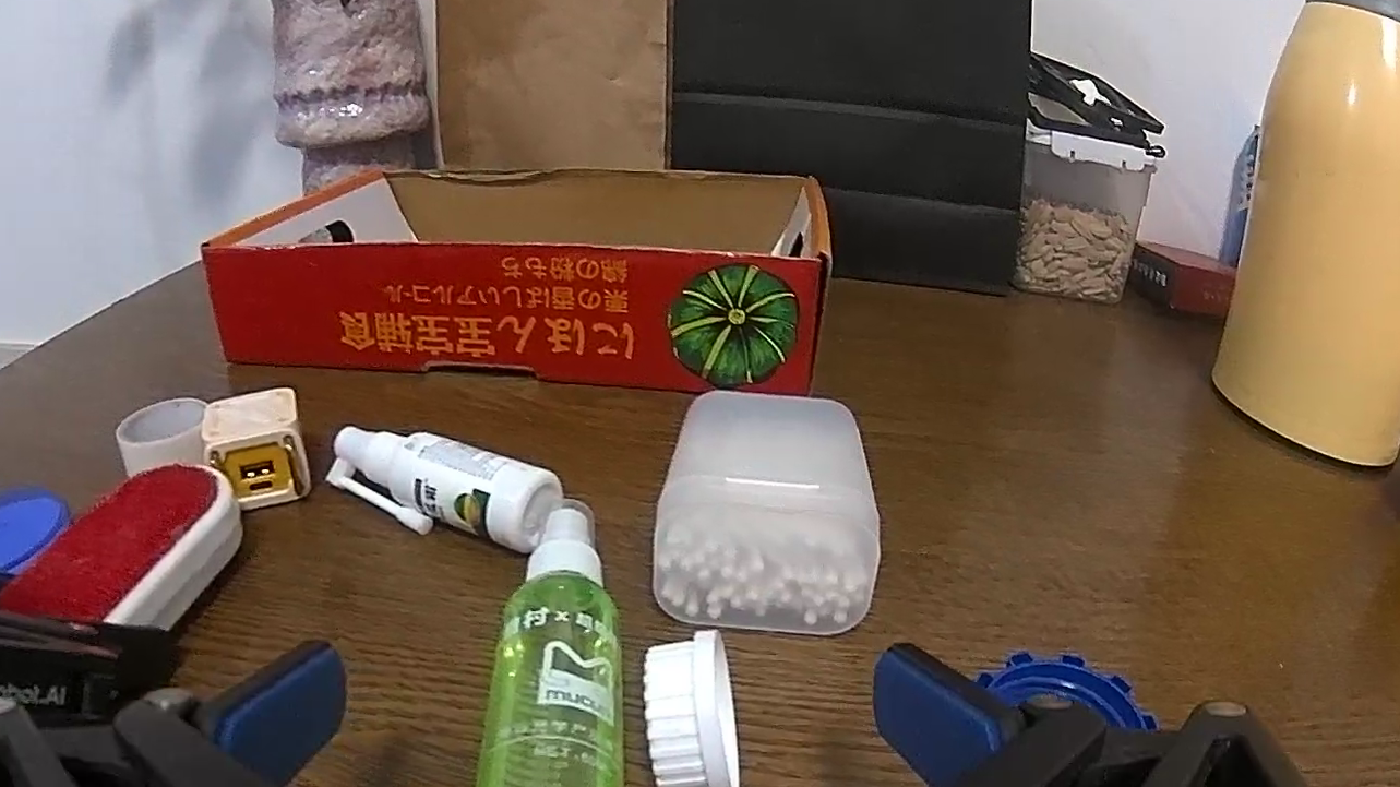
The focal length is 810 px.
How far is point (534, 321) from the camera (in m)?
0.376
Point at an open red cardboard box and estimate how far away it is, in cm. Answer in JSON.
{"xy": [502, 325], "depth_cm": 38.0}
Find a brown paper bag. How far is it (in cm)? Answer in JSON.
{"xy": [551, 42], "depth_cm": 56.9}
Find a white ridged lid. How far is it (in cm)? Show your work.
Position in the image: (693, 718)
Edge pixels: (646, 726), (734, 717)
Apparent size = sqrt((734 - 646)^2 + (726 - 717)^2) = 88 px
Physical size: about 1.9 cm
Depth = focal length * physical size / apparent size = 810 * 1.9 / 88 = 17.5 cm
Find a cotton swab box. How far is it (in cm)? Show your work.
Position in the image: (769, 511)
Edge pixels: (656, 504), (878, 521)
Apparent size = sqrt((878 - 656)^2 + (521 - 504)^2) = 223 px
Physical size: about 6.4 cm
Depth = focal length * physical size / apparent size = 810 * 6.4 / 223 = 23.2 cm
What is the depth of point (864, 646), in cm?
22.8
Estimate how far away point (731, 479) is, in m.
0.231
